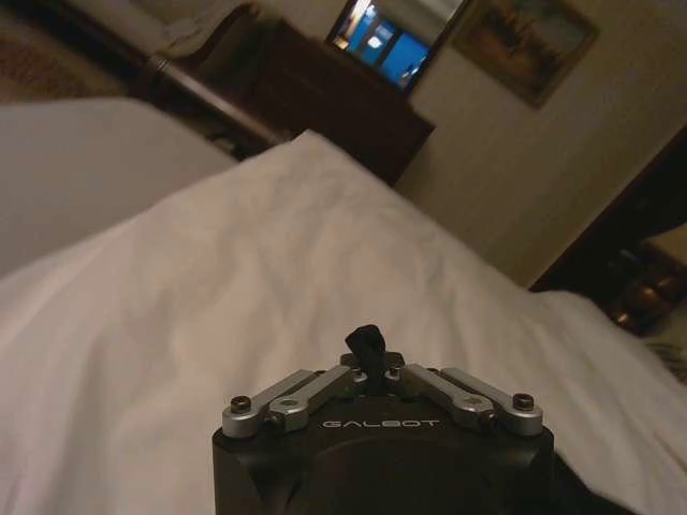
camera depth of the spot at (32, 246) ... 56.9 cm
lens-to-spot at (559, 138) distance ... 310.9 cm
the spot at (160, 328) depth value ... 34.0 cm
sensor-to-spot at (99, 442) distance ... 24.7 cm
